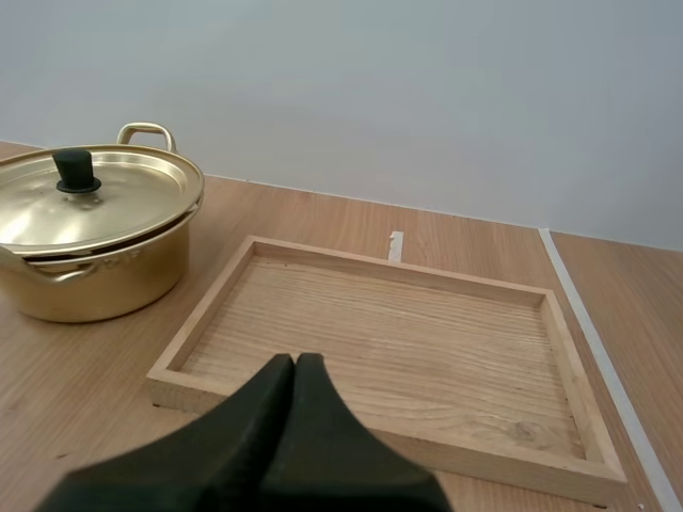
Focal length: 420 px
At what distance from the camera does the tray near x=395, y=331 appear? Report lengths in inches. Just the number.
11.9
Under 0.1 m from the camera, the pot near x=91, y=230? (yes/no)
no
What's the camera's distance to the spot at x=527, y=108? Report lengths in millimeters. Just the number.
402
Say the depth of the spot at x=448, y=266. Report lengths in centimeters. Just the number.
39.3
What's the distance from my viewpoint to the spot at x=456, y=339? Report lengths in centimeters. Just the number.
30.1
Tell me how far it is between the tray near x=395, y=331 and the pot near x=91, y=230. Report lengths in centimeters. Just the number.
21.4
